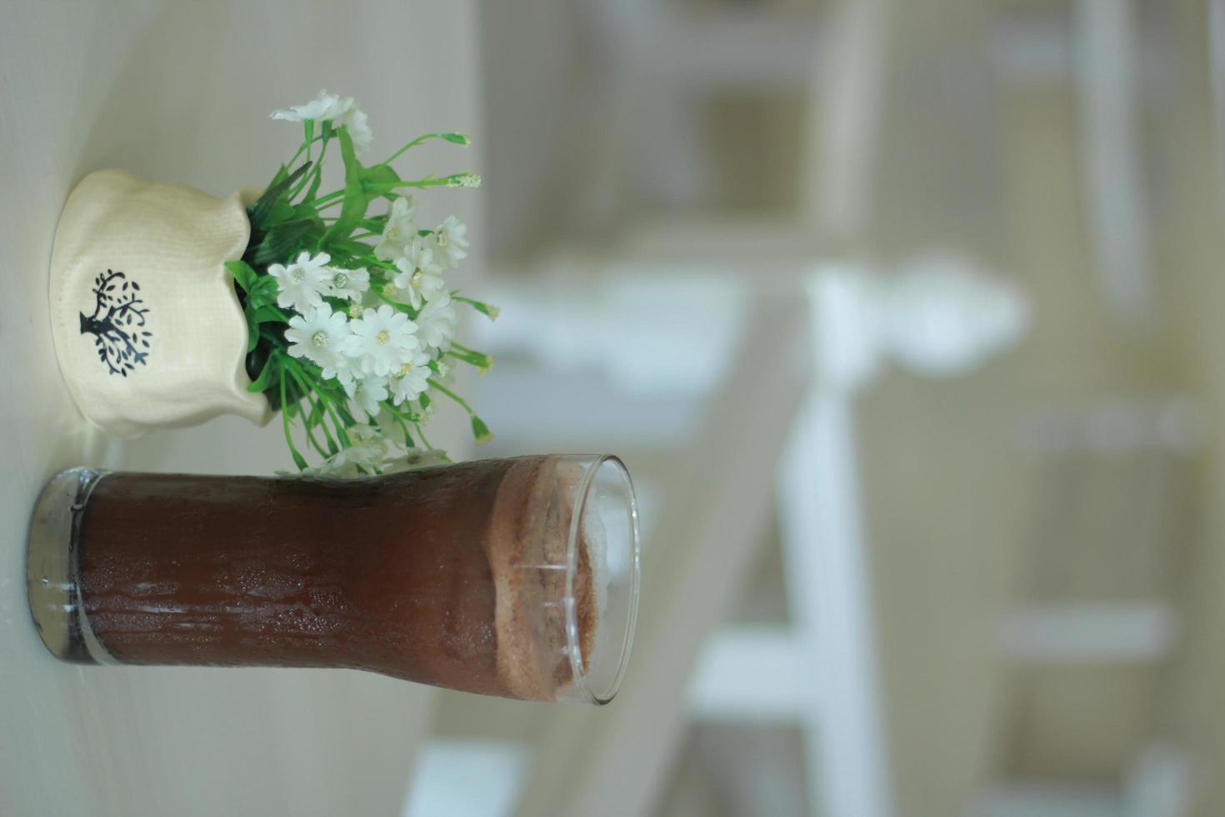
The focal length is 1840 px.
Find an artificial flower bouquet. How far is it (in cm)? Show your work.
Position in the image: (354, 300)
Opposite edges: (332, 94), (372, 473)
Apparent size = sqrt((372 - 332)**2 + (473 - 94)**2) = 381 px
True size ~ 10.2 cm
Distance from the camera = focal length * true size / apparent size = 1840 * 10.2 / 381 = 49.3 cm
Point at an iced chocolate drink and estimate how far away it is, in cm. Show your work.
Position in the image: (352, 573)
Opposite edges: (28, 568), (636, 578)
Apparent size = sqrt((636 - 28)**2 + (578 - 568)**2) = 608 px
True size ~ 16.1 cm
Distance from the camera = focal length * true size / apparent size = 1840 * 16.1 / 608 = 48.7 cm
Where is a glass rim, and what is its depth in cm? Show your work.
Position in the image: (573, 572)
Opposite edges: (596, 704), (605, 454)
Apparent size = sqrt((605 - 596)**2 + (704 - 454)**2) = 250 px
True size ~ 6.4 cm
Distance from the camera = focal length * true size / apparent size = 1840 * 6.4 / 250 = 47.1 cm
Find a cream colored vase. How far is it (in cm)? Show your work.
Position in the image: (151, 305)
Opposite edges: (122, 170), (173, 425)
Apparent size = sqrt((173 - 122)**2 + (425 - 170)**2) = 260 px
True size ~ 7.1 cm
Distance from the camera = focal length * true size / apparent size = 1840 * 7.1 / 260 = 50.2 cm
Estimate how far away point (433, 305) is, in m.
0.484
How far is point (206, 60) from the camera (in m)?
0.572
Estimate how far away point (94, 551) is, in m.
0.493
